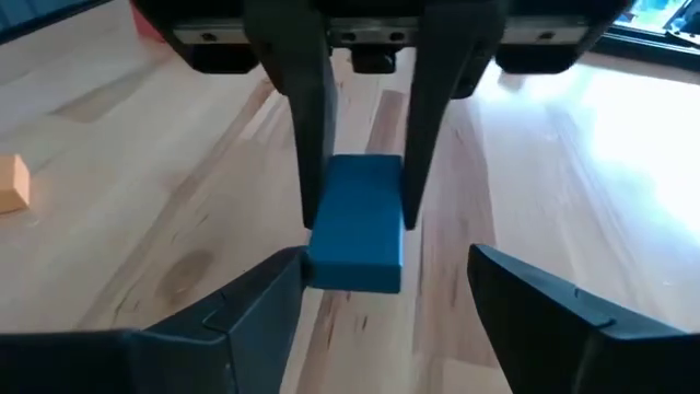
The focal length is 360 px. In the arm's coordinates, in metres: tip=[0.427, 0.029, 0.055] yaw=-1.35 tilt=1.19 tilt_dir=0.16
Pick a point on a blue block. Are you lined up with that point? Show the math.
Blue block: at (356, 247)
Where the gripper would land, going straight down: (392, 258)
Offset right in the image ≈ -0.011 m
Offset up in the image ≈ 0.002 m
Image right, in the arm's axes = (cos(yaw), sin(yaw)) = (cos(-1.35), sin(-1.35)) = (0.219, -0.976)
Image up, in the arm's axes = (-sin(yaw), cos(yaw)) = (0.976, 0.219)
Move = offset right × image right + offset up × image up = -0.011 × (0.219, -0.976) + 0.002 × (0.976, 0.219) = (0.000, 0.011) m
New position = tip + move = (0.427, 0.029) + (0.000, 0.011) = (0.427, 0.040) m
Distance to move = √(0.000² + 0.011²) = 0.011 m
Lined up (within 0.02 m)? 0.011 < 0.02, so yes
